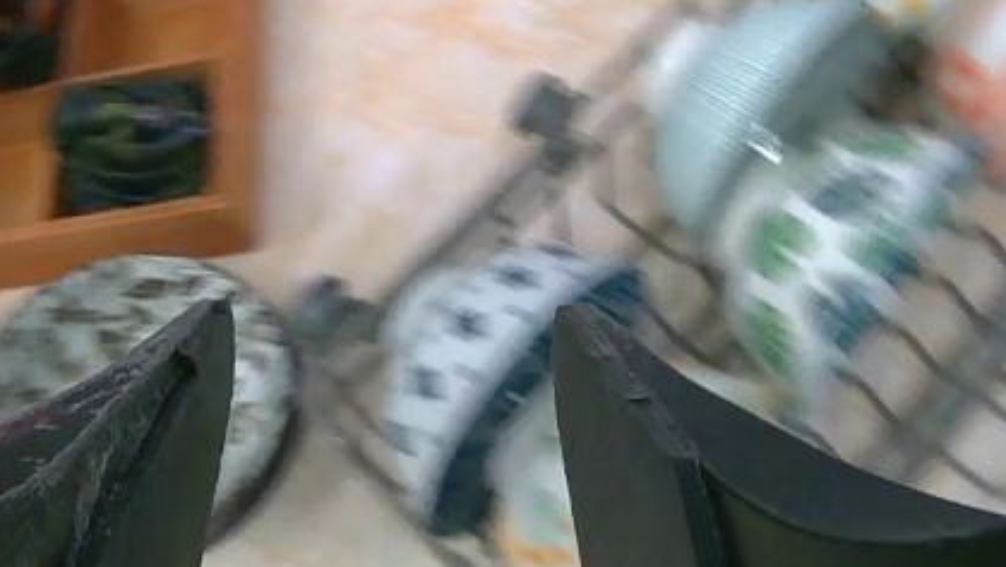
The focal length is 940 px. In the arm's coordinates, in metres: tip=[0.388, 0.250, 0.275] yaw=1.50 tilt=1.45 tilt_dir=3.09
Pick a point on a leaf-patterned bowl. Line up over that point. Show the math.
Leaf-patterned bowl: at (827, 227)
Where the gripper would land: (506, 553)
Offset right in the picture ≈ 0.109 m
Offset up in the picture ≈ 0.088 m
Picture right, in the arm's axes = (cos(yaw), sin(yaw)) = (cos(1.50), sin(1.50)) = (0.071, 0.997)
Picture up, in the arm's axes = (-sin(yaw), cos(yaw)) = (-0.997, 0.071)
Move = offset right · picture right + offset up · picture up = 0.109 · (0.071, 0.997) + 0.088 · (-0.997, 0.071) = (-0.080, 0.115) m
Goal = tip + move = (0.388, 0.250) + (-0.080, 0.115) = (0.308, 0.365) m
Length of the move = √((-0.080)² + 0.115²) = 0.140 m
Lined up to begin with (within 0.02 m)? 0.140 ≥ 0.02, so no
